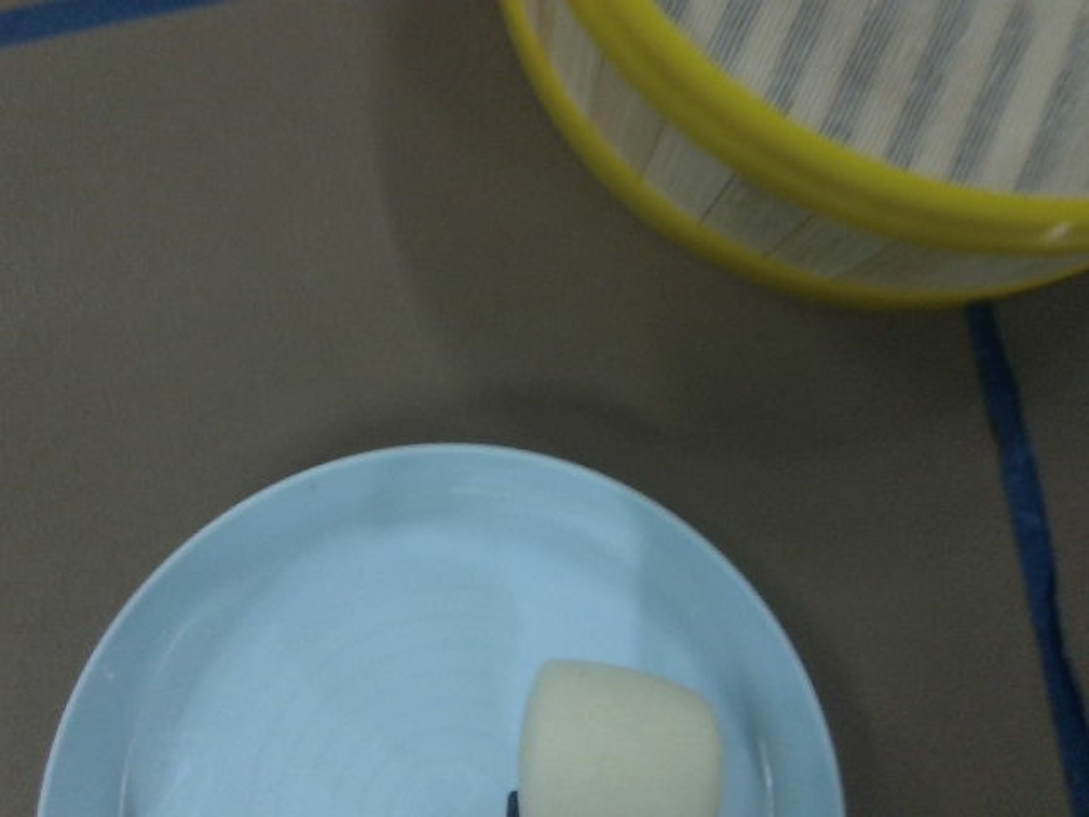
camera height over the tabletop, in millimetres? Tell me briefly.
The camera is at 208 millimetres.
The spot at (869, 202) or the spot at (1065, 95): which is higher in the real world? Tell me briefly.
It's the spot at (869, 202).
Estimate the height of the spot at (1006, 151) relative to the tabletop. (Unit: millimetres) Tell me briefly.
It's 27 millimetres up.
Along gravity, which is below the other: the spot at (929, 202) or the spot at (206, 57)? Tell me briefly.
It's the spot at (206, 57).
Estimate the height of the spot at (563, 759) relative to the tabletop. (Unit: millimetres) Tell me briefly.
It's 79 millimetres up.
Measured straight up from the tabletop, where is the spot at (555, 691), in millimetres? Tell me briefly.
It's 71 millimetres up.
